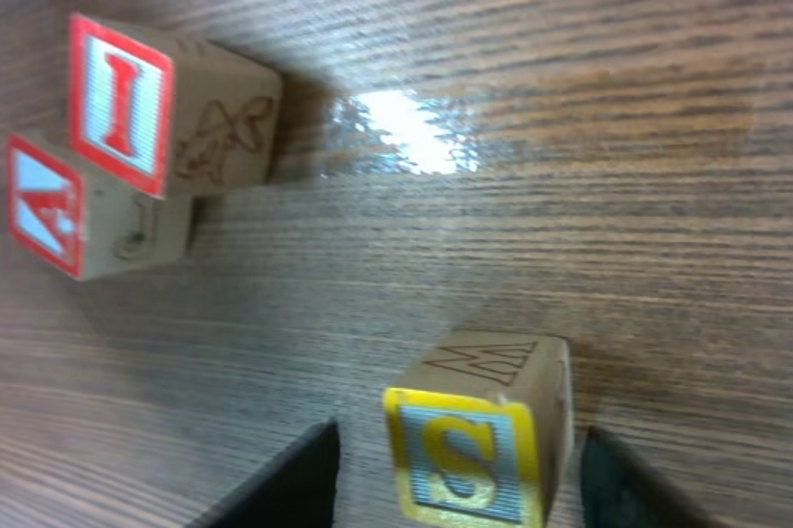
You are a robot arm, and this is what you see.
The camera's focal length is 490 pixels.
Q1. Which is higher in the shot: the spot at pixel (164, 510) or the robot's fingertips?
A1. The robot's fingertips are higher in the shot.

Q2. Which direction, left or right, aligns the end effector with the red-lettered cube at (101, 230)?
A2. Should be left.

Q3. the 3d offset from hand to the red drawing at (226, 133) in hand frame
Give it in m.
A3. The red drawing at (226, 133) is 0.053 m left, 0.054 m up and 0.040 m forward.

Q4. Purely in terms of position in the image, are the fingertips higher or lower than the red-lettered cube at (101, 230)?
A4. The fingertips are lower in the image.

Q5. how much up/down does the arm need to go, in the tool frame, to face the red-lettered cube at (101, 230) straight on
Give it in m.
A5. Moving 0.030 m up aligns it.

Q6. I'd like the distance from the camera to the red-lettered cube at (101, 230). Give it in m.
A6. Somewhere near 0.120 m.

